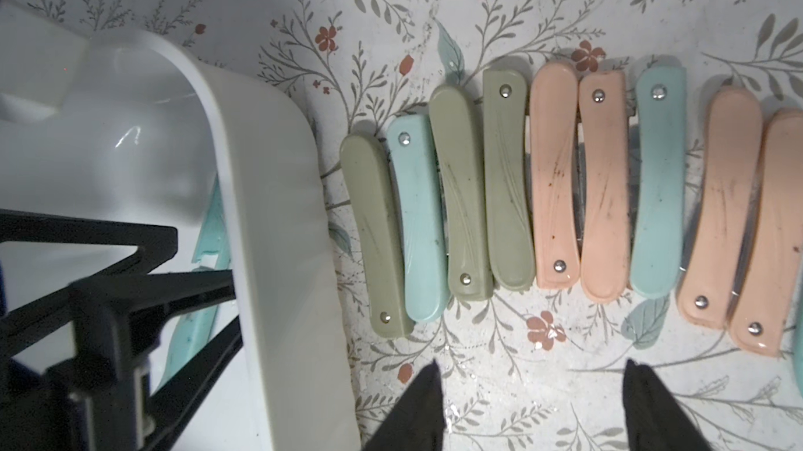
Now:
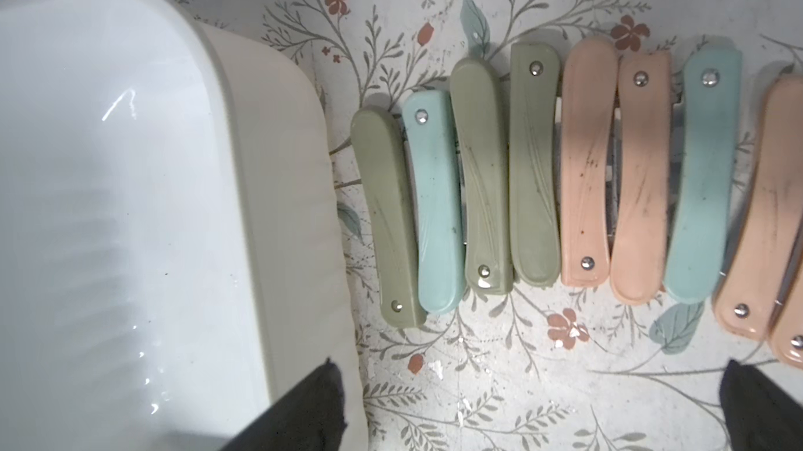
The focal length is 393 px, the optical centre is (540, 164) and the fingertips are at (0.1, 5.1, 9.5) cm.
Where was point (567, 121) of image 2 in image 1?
[535, 137]
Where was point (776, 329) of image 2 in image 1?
[734, 318]
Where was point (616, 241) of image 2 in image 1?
[585, 244]
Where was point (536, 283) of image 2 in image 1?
[513, 287]
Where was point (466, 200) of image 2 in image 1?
[447, 213]
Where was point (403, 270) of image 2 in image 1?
[391, 283]
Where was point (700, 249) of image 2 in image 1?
[660, 247]
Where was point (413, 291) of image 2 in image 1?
[400, 302]
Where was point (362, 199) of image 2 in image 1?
[351, 219]
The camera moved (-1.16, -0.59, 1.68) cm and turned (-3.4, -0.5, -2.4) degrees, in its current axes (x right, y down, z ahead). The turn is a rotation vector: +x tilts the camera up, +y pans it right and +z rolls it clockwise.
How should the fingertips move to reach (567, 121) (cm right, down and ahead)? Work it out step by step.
Same point in image 1: (535, 137)
Lens distortion: small
Corrected for the turn = (535, 137) rotated by (3.4, 0.5, 2.4) degrees = (540, 113)
Parallax in x = 540 − 567 = -27 px
Pixels from centre = 540 − 540 = 0 px
Depth = (focal length × move right − pixels from centre × move ahead) ÷ parallax = (393 × (-1.16) − 0 × 1.68) ÷ (-27) = (-455.88 − 0) ÷ (-27) = -455.88 ÷ (-27) = 16.9 cm
Right of the camera ≈ 1.2 cm
Down from the camera ≈ -1.7 cm
Offset = (right, down, depth) − fingertips = (1.2, -1.7, 16.9) − (0.1, 5.1, 9.5) = (1.1, -6.8, 7.4) cm
Between the fingers? no
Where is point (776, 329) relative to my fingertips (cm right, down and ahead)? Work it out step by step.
Same point in image 1: (734, 318)
Lens distortion: small
Corrected for the turn = (734, 318) rotated by (3.4, 0.5, 2.4) degrees = (728, 300)
Parallax in x = 728 − 776 = -48 px
Pixels from centre = 728 − 540 = 188 px
Depth = (focal length × move right − pixels from centre × move ahead) ÷ parallax = (393 × (-1.16) − 188 × 1.68) ÷ (-48) = (-455.88 − 315.84) ÷ (-48) = -771.72 ÷ (-48) = 16.1 cm
Right of the camera ≈ 9.7 cm
Down from the camera ≈ 6.3 cm
Offset = (right, down, depth) − fingertips = (9.7, 6.3, 16.1) − (0.1, 5.1, 9.5) = (9.6, 1.2, 6.6) cm
Between the fingers? no
